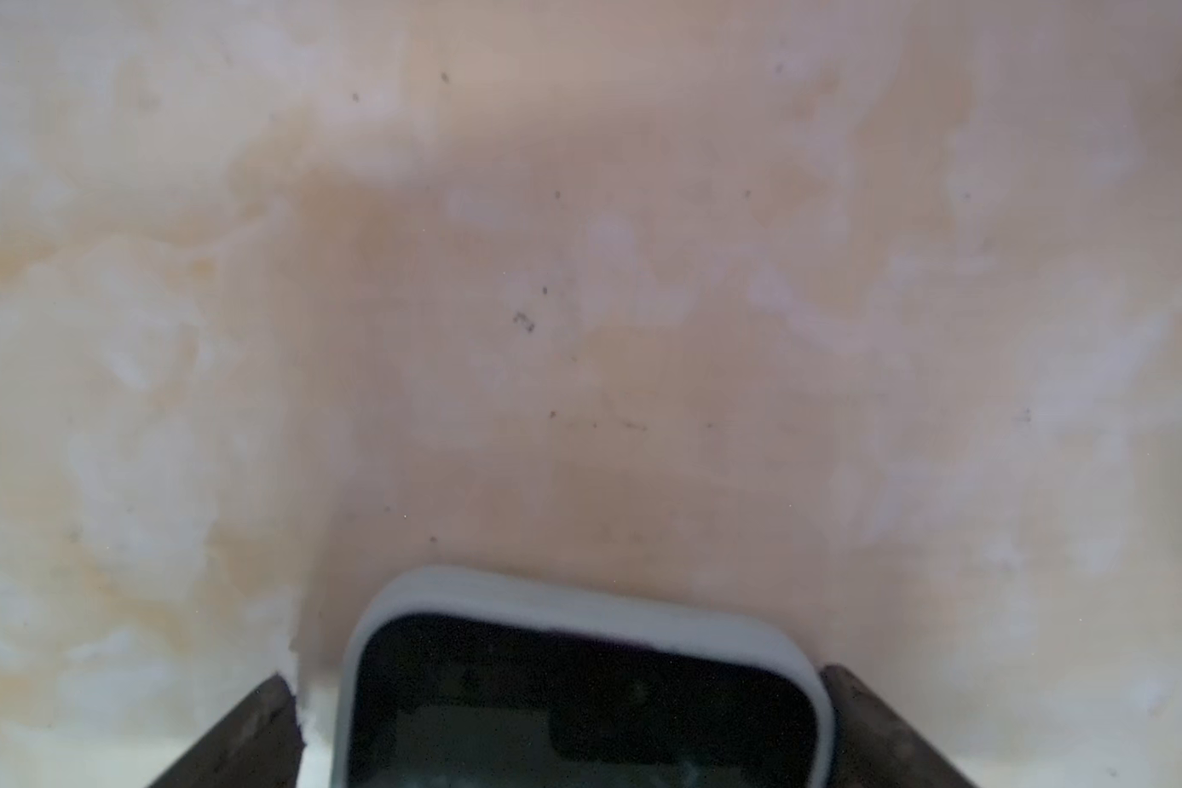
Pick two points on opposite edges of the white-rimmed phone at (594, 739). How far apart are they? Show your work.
True size ≈ 7.6 cm
Edge pixels: (336, 739), (831, 739)
Size in the image = 831 − 336 = 495 px
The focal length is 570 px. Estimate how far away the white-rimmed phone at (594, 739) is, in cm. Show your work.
Depth = focal length × true size / size in the image = 570 × 7.6 / 495 = 8.8 cm
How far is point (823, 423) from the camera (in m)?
0.09
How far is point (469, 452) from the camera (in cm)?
9.2
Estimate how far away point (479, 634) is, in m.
0.09
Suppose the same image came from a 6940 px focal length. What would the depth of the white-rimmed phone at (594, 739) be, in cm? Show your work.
Depth = focal length × true size / size in the image = 6940 × 7.6 / 495 = 106.6 cm
